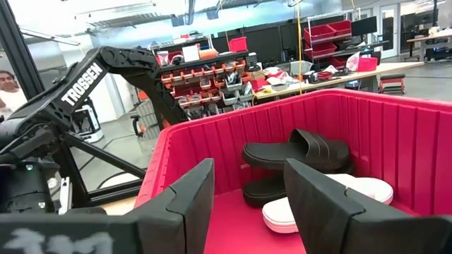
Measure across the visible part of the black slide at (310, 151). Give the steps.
Actual span ~ 22.6 cm
Edge pixels: (244, 146), (349, 154)
Apparent span = sqrt((349 - 244)**2 + (154 - 146)**2) = 105 px
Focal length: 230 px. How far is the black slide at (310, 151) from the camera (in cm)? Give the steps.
Depth = focal length * actual span / apparent span = 230 * 22.6 / 105 = 49.5 cm
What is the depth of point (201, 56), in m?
2.131
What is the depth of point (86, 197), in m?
0.648
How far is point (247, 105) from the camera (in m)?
2.218
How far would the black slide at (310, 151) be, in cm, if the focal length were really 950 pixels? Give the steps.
Depth = focal length * actual span / apparent span = 950 * 22.6 / 105 = 204.5 cm
